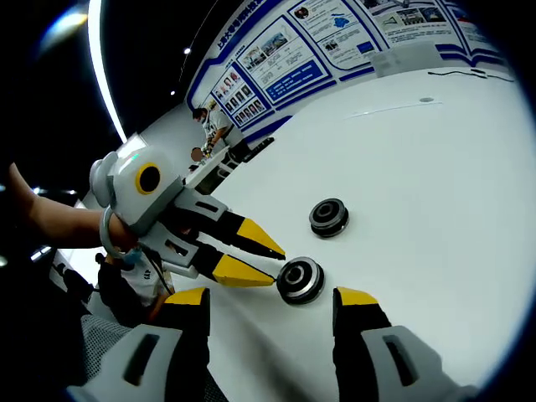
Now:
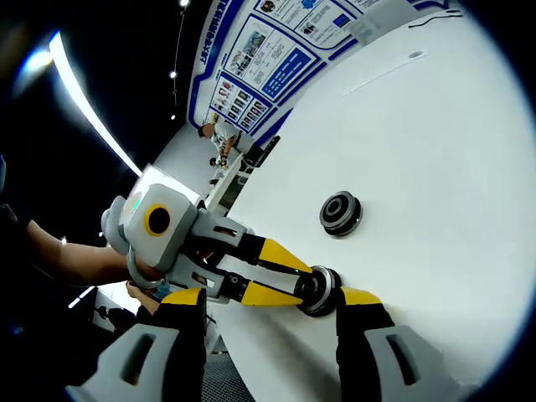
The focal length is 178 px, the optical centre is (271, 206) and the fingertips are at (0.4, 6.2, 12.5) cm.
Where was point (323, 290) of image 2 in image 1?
[307, 280]
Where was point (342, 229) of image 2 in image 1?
[328, 231]
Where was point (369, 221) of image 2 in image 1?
[356, 229]
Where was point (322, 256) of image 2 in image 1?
[307, 252]
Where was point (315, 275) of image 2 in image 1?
[302, 264]
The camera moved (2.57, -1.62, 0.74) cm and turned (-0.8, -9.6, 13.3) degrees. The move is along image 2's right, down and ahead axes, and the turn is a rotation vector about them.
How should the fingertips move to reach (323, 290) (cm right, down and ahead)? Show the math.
Same point in image 1: (307, 280)
Lens distortion: large, but it has little effect on this depth
Without the rotation = (307, 280) rotated by (0.8, 9.6, -13.3) degrees = (356, 267)
Parallax in x = 356 - 323 = 33 px
Pixels from centre = 356 - 271 = 85 px
Depth = (focal length × move right - pixels from centre × move ahead) / parallax = (178 × 2.57 - 85 × 0.74) / 33 = (457.46 - 62.9) / 33 = 394.56 / 33 = 12.0 cm
Right of the camera ≈ 3.9 cm
Down from the camera ≈ 6.4 cm
From the fingertips = (right, down, depth) - fingertips = (3.9, 6.4, 12.0) - (0.4, 6.2, 12.5) = (3.5, 0.2, -0.5) cm
Between the fingers? maybe
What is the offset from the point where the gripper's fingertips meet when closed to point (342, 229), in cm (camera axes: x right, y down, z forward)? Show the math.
Same point in image 1: (328, 231)
Lens distortion: small
Without the rotation = (328, 231) rotated by (0.8, 9.6, -13.3) degrees = (367, 212)
Parallax in x = 367 - 342 = 25 px
Pixels from centre = 367 - 271 = 96 px
Depth = (focal length × move right - pixels from centre × move ahead) / parallax = (178 × 2.57 - 96 × 0.74) / 25 = (457.46 - 71.04) / 25 = 386.42 / 25 = 15.5 cm
Right of the camera ≈ 6.5 cm
Down from the camera ≈ 2.1 cm
From the fingertips = (right, down, depth) - fingertips = (6.5, 2.1, 15.5) - (0.4, 6.2, 12.5) = (6.1, -4.1, 3.0) cm
Between the fingers? no
